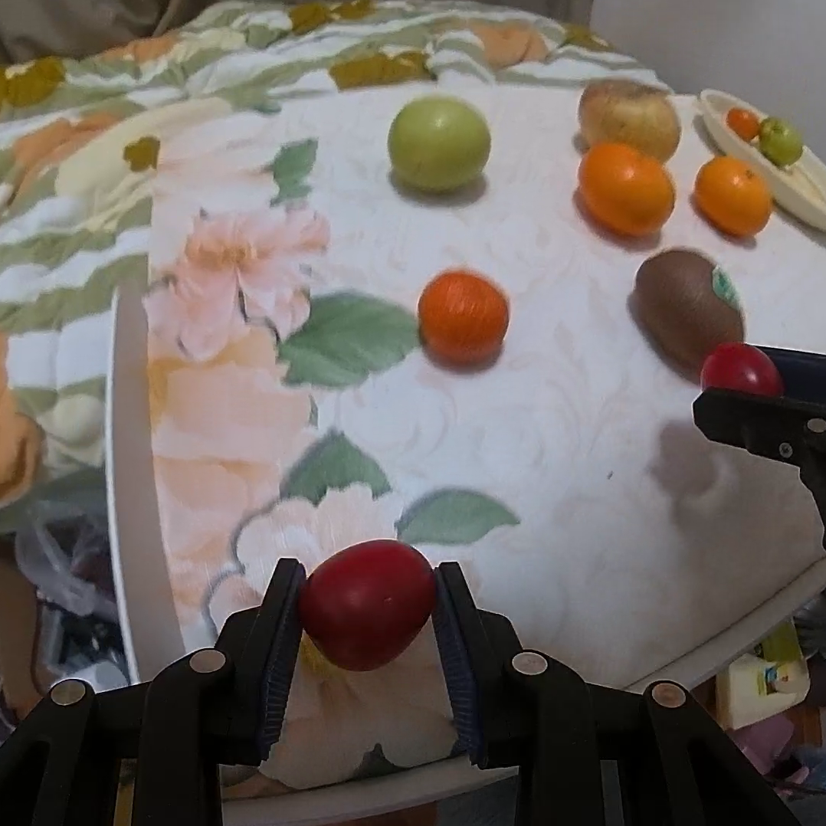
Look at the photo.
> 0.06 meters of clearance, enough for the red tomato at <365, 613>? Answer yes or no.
yes
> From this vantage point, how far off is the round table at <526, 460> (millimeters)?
171 millimeters
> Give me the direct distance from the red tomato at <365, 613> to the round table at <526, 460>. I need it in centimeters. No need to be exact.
10 centimeters
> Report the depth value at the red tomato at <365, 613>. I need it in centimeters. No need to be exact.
10 centimeters
